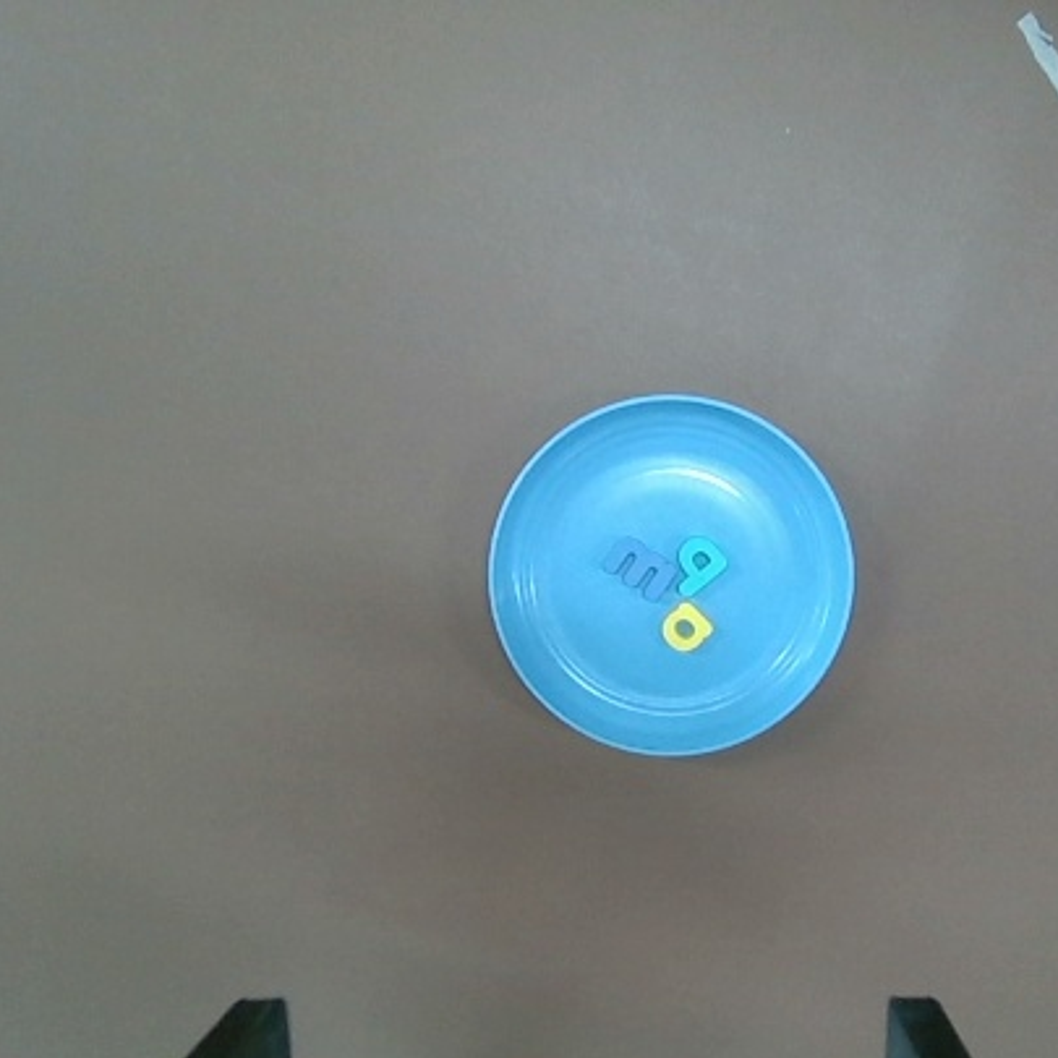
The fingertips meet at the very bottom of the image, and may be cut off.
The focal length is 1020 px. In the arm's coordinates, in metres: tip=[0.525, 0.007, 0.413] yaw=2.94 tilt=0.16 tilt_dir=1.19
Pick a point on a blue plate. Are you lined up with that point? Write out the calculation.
Blue plate: pixel (675, 573)
Spot straight below the gripper: (656, 572)
Error right in the image ≈ 0.010 m
Error up in the image ≈ -0.001 m
Image right, in the arm's axes = (cos(yaw), sin(yaw)) = (cos(2.94), sin(2.94)) = (-0.980, 0.200)
Image up, in the arm's axes = (-sin(yaw), cos(yaw)) = (-0.200, -0.980)
Move = error right * image right + error up * image up = 0.010 * (-0.980, 0.200) + (-0.001) * (-0.200, -0.980) = (-0.010, 0.003) m
Target = tip + move = (0.525, 0.007) + (-0.010, 0.003) = (0.515, 0.010) m
Length of the move = sqrt((-0.010)^2 + 0.003^2) = 0.010 m
Lined up (within 0.02 m)? 0.010 < 0.02, so yes
